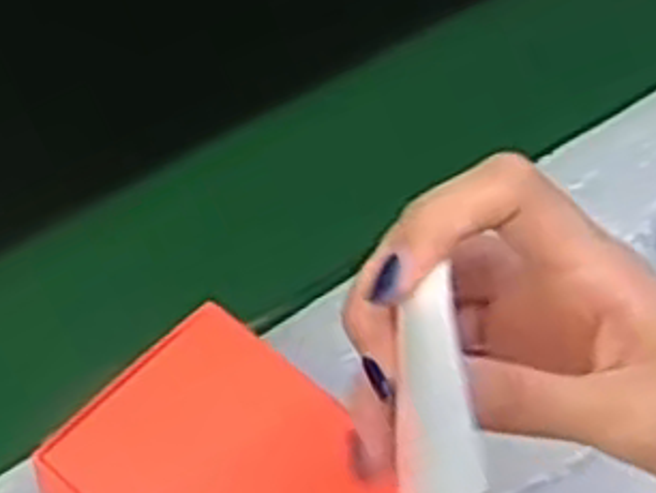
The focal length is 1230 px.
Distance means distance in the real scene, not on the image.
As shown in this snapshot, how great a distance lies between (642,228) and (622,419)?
0.263 m

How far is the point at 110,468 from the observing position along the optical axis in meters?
0.408

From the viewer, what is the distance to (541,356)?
346 millimetres

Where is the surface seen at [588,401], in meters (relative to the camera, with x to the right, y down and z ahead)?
(0.065, 0.040, 0.318)

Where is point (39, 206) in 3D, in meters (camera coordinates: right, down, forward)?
(-0.219, -0.031, 0.924)

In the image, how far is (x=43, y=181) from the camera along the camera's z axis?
0.928m

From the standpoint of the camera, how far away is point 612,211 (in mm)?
573

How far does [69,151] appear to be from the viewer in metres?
0.932

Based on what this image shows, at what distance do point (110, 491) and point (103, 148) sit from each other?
57.0cm

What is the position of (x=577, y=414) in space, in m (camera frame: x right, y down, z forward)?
(0.063, 0.043, 0.317)

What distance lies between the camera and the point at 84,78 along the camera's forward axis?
0.924 m

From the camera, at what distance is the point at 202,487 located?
407mm

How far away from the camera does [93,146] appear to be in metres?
0.938

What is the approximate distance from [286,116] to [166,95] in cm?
9.6

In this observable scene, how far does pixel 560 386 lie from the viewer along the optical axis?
0.319m
